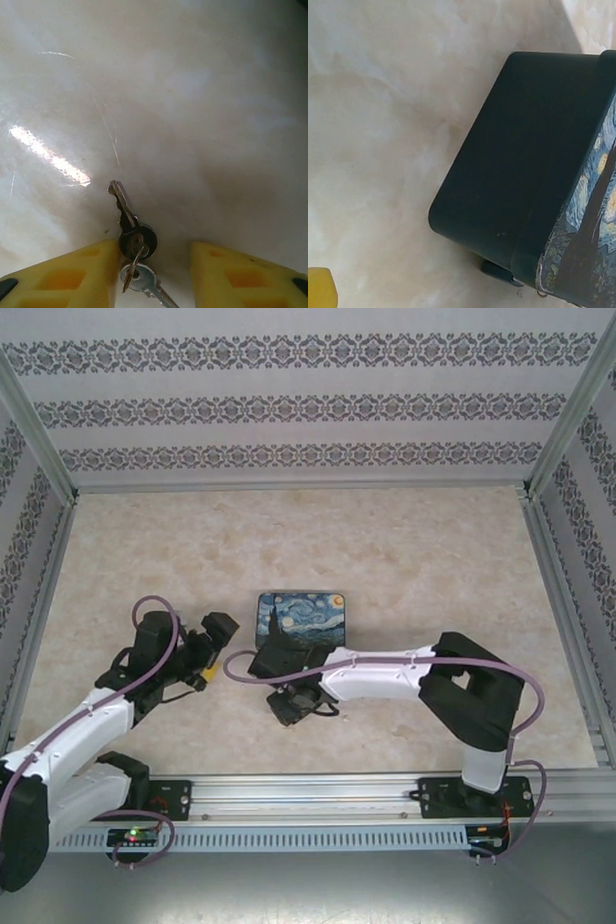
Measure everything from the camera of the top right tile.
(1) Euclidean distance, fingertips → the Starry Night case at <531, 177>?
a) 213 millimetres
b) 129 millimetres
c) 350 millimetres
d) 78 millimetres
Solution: d
